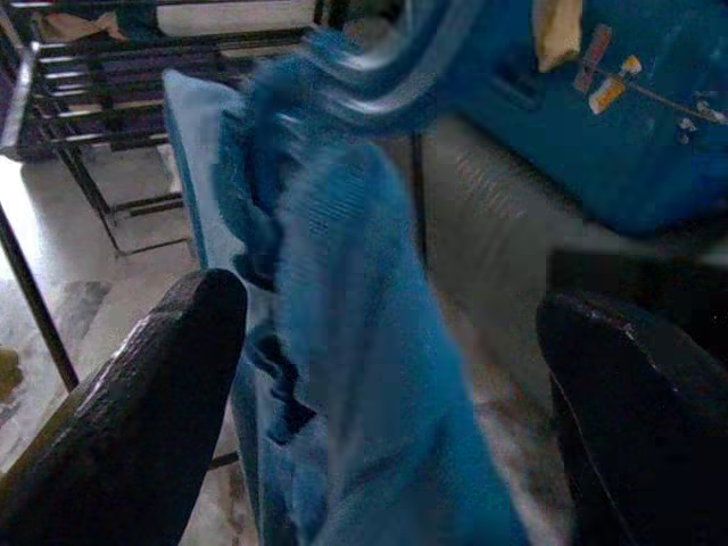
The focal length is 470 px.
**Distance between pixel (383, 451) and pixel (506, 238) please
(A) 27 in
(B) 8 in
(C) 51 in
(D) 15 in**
A

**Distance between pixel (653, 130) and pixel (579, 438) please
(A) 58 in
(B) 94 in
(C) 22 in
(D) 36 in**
C

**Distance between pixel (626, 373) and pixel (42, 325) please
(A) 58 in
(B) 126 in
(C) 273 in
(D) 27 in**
D

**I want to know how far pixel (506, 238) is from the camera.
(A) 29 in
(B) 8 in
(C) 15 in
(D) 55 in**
A

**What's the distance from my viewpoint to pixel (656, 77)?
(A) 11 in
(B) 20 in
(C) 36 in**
B

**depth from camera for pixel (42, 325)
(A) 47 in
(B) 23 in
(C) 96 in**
B

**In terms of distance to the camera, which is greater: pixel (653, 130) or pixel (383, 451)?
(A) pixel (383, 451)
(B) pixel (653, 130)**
B

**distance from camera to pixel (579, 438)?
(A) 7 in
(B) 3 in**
B

